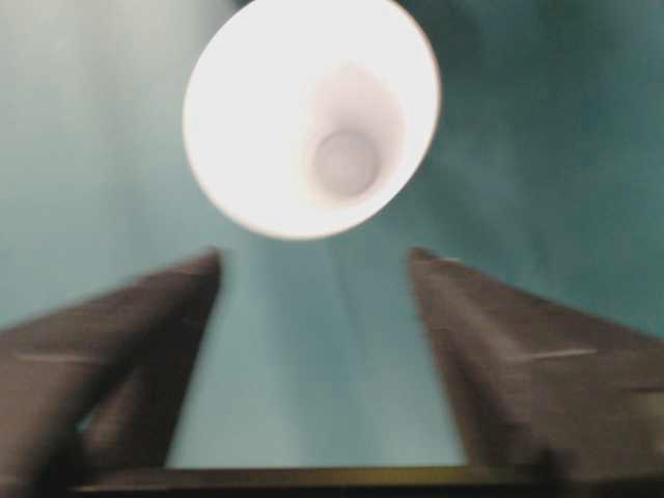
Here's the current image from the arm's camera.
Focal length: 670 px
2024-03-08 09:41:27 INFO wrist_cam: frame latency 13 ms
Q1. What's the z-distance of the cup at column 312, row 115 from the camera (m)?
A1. about 0.26m

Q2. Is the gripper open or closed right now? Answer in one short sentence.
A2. The gripper is open.

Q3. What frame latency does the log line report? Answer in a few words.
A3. 13 ms

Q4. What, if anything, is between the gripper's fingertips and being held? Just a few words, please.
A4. Nothing is being held

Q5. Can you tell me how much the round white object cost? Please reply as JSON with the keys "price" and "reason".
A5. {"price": null, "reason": "The price can't be told from the photo."}

